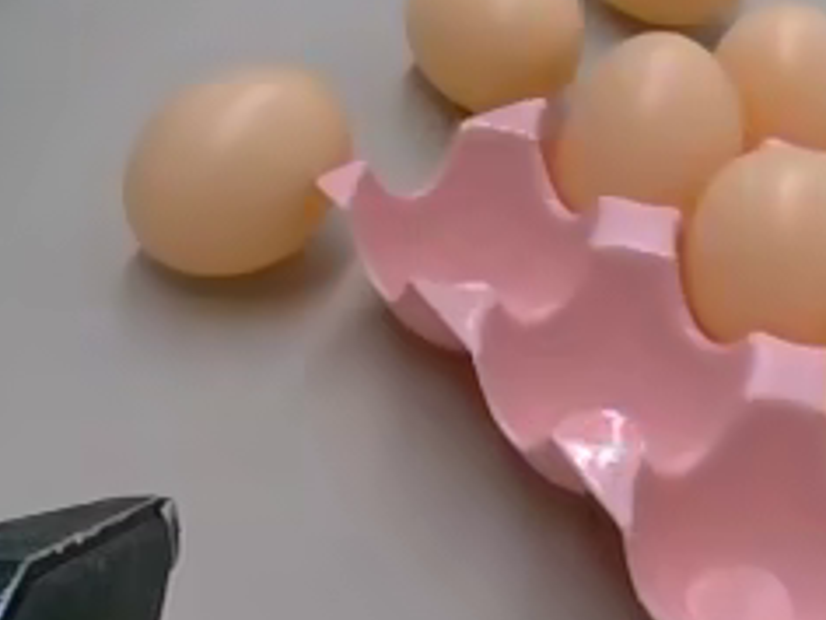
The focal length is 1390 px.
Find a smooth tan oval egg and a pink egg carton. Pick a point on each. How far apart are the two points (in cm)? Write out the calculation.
Smooth tan oval egg: at (222, 176), depth ≈ 27.1 cm
Pink egg carton: at (705, 443), depth ≈ 24.7 cm
Offset in the image plane ≈ 10.5 cm
Depth offset = 27.1 − 24.7 = 2.4 cm
Straight-line distance = √(offset in the image plane² + depth offset²) = √(10.5² + 2.4²) = 10.8 cm
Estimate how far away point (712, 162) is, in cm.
28.3
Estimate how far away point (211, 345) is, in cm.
27.8
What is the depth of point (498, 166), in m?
0.289
